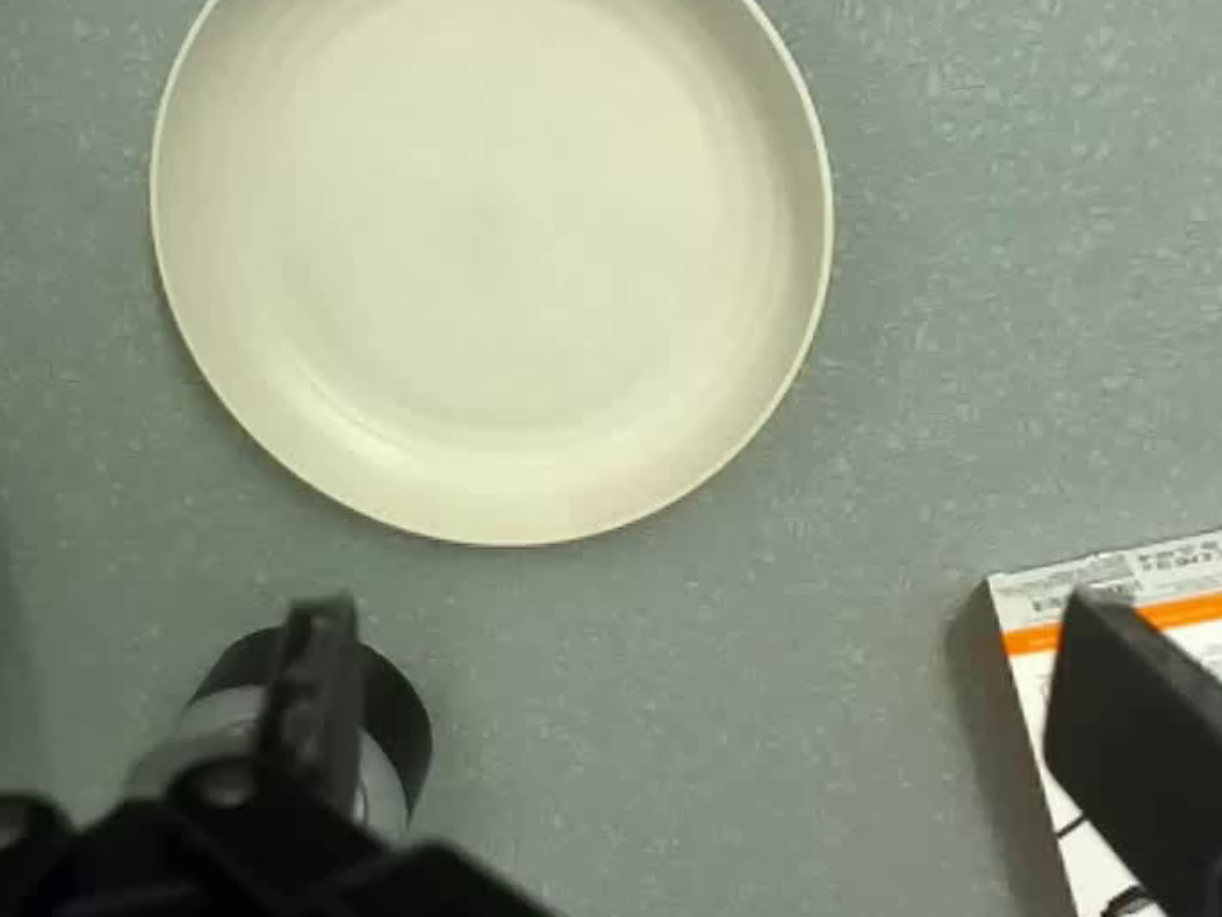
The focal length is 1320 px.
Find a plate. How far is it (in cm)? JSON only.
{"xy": [490, 167], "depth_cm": 49.5}
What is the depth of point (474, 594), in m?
0.587
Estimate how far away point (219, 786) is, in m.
0.114
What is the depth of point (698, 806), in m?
0.611
